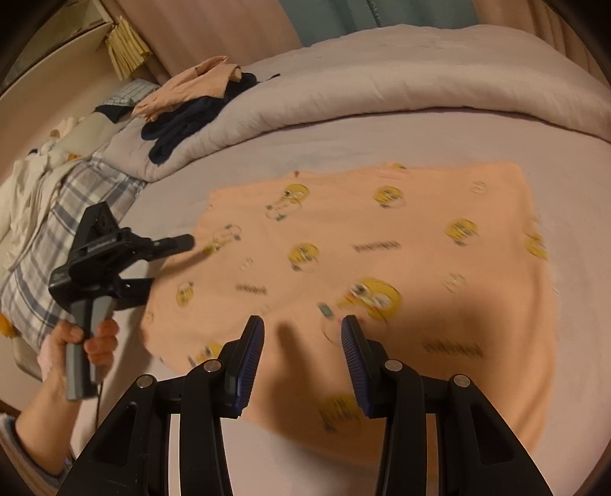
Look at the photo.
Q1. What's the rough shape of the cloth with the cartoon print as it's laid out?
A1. It's roughly rectangular.

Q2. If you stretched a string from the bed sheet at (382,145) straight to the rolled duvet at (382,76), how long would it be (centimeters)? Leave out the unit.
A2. 12.2

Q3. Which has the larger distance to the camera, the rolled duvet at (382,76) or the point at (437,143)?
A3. rolled duvet at (382,76)

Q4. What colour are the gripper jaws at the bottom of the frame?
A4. The gripper jaws are black.

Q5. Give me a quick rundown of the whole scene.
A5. A printed cloth is spread out on a bed, with bedding bunched up behind it and a small pile of folded fabric at the upper left. A hand on the left holds a gripper tool over the cloth's edge, and another gripper's jaws reach in from the bottom. More fabric, including a checked piece, is heaped along the left side.

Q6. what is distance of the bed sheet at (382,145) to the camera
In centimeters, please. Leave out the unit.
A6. 22.9

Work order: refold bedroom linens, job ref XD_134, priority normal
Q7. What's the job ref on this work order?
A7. XD_134

